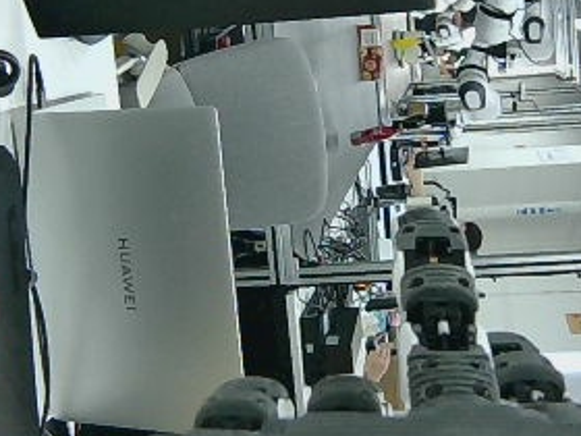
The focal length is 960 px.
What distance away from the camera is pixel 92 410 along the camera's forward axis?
931 millimetres

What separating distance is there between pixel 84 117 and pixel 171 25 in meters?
0.143

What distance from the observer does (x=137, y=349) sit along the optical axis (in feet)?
2.938

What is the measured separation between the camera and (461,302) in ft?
0.689

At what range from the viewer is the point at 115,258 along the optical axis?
87.8cm

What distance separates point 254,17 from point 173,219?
0.673 ft

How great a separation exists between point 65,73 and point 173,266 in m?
0.253

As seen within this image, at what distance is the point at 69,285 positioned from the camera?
90.0cm

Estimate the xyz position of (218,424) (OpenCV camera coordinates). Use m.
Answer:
(-0.011, 0.032, 0.151)

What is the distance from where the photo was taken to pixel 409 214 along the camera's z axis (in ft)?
0.802

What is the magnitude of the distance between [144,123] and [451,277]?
0.642 m

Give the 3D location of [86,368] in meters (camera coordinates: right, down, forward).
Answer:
(-0.189, 0.139, 0.920)

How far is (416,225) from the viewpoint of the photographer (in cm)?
23.8

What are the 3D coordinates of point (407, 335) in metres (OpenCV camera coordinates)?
(0.027, 0.027, 0.223)

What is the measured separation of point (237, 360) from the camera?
0.871 m

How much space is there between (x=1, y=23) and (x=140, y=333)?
303 millimetres

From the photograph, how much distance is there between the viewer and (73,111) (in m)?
0.931
